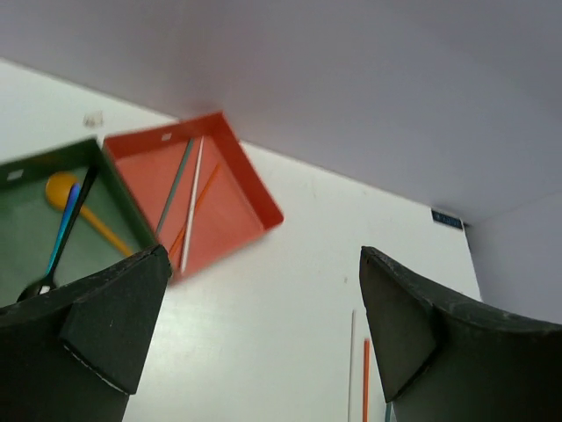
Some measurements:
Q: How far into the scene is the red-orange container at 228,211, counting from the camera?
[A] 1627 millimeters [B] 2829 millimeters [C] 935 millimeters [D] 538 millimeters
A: [D] 538 millimeters
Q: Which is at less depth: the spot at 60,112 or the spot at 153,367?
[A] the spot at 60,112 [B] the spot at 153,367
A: [B] the spot at 153,367
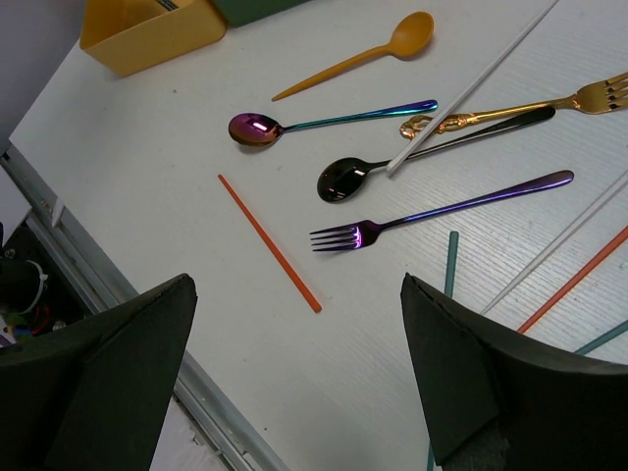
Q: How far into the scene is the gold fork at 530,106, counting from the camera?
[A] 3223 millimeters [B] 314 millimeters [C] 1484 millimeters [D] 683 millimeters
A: [B] 314 millimeters
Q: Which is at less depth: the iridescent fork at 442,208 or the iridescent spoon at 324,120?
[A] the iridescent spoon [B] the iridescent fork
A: [B] the iridescent fork
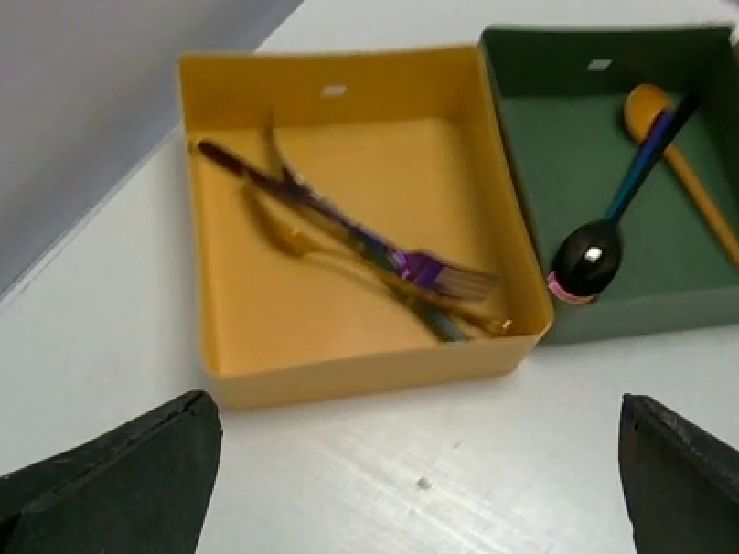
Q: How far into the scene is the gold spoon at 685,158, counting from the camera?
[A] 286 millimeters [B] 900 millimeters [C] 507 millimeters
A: [C] 507 millimeters
